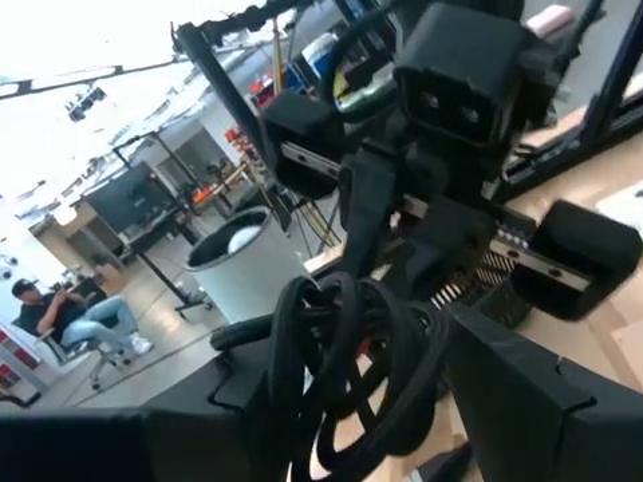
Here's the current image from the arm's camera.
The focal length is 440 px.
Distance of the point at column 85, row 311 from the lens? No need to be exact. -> About 385 centimeters
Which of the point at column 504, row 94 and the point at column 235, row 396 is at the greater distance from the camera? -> The point at column 504, row 94
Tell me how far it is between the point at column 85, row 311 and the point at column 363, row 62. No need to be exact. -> About 368 centimeters
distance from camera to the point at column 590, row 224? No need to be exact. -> About 18 centimeters
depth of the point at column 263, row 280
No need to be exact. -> About 44 centimeters
